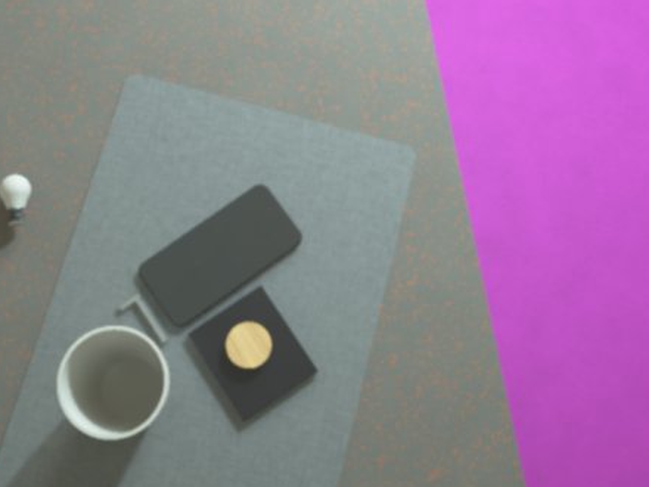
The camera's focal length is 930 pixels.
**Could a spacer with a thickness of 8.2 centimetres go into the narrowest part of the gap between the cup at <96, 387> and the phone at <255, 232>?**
No.

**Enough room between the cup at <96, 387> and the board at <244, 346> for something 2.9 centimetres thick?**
Yes.

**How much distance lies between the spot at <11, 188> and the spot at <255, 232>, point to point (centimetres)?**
Around 25.1 centimetres.

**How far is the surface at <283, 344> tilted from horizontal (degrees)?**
Around 0°.

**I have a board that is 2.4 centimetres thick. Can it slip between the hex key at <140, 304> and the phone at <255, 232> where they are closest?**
No.

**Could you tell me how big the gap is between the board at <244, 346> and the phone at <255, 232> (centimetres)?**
Around 0.8 centimetres.

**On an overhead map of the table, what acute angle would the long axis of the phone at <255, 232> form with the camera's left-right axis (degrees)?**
Around 37°.

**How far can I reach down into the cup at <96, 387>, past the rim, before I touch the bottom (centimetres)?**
Around 13.1 centimetres.

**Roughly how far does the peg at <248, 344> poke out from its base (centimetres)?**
Around 1.1 centimetres.

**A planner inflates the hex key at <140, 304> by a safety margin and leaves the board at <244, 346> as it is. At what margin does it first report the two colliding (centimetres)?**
Around 2.0 centimetres.

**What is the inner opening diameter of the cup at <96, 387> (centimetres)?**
Around 8.7 centimetres.

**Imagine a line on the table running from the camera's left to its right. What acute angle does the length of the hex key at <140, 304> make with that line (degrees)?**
Around 54°.

